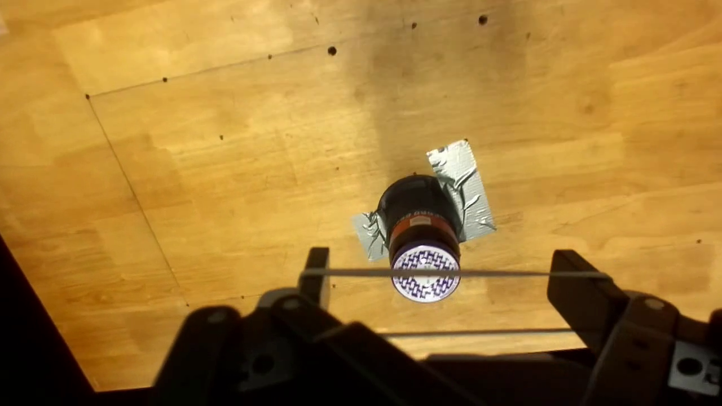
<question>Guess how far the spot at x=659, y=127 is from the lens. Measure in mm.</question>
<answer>Around 446 mm.</answer>
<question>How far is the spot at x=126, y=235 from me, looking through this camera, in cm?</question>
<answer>Roughly 57.3 cm from the viewpoint.</answer>
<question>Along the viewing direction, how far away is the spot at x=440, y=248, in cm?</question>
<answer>36.8 cm, roughly.</answer>
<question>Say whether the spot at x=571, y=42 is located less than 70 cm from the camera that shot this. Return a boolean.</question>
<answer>True</answer>
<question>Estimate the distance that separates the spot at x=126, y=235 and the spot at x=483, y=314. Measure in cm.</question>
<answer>Around 50.6 cm.</answer>
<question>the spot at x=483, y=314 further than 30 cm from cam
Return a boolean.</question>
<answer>True</answer>
